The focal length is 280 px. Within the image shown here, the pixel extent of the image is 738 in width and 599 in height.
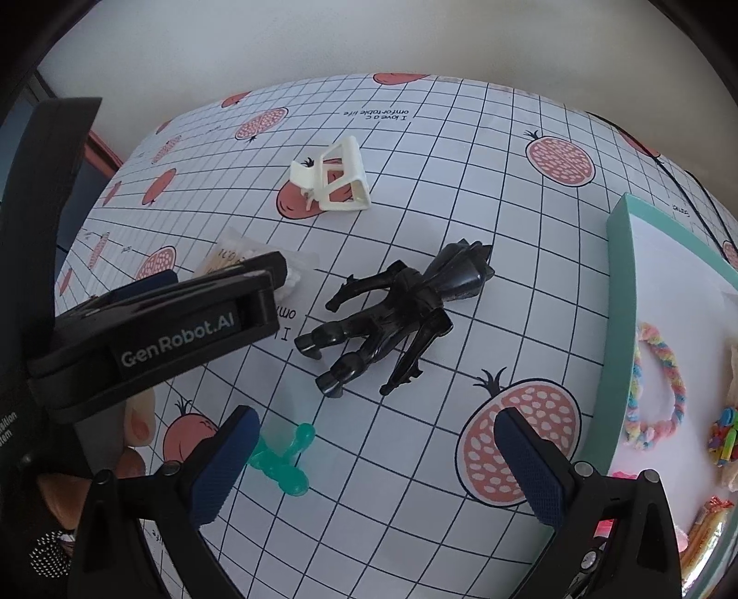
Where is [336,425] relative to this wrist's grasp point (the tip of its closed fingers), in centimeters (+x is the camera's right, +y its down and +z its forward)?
(-2.1, 1.5, 1.0)

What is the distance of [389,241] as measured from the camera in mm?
166

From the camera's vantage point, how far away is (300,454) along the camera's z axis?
13.7 cm

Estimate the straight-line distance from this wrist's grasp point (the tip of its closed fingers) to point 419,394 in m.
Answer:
0.022

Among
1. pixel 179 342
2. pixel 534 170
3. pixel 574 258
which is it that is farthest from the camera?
pixel 534 170

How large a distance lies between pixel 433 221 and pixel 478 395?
105 millimetres

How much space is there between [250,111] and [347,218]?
0.292 meters

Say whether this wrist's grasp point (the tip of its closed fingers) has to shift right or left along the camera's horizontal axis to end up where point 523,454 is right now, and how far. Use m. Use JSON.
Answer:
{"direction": "right", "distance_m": 0.049}

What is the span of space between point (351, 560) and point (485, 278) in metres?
0.163

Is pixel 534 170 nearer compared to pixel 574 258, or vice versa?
pixel 574 258

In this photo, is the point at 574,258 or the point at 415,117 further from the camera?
the point at 415,117

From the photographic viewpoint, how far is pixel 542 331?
5.19 inches

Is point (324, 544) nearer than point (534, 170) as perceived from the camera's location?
Yes

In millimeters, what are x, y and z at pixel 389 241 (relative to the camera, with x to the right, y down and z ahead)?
(9, -50, 166)

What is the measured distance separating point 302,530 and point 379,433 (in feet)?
0.242

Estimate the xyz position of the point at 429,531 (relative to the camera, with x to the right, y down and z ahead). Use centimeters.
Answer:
(2.7, 10.3, 11.3)

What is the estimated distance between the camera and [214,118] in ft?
1.018

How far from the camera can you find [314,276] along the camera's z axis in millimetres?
169

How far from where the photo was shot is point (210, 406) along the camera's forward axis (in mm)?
156

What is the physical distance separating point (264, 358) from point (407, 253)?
0.343 ft

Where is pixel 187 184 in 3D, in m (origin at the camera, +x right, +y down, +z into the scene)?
(-0.219, -0.165, 0.249)

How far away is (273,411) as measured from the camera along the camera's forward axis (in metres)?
0.148

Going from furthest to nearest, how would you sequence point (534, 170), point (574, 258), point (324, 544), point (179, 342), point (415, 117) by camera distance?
point (415, 117) → point (534, 170) → point (574, 258) → point (324, 544) → point (179, 342)

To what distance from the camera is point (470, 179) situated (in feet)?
0.558

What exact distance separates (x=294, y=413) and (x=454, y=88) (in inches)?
13.05

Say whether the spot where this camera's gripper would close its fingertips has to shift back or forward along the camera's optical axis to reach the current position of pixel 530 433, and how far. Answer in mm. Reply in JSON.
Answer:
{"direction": "back", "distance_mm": 49}

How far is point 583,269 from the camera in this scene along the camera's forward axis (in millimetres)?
136
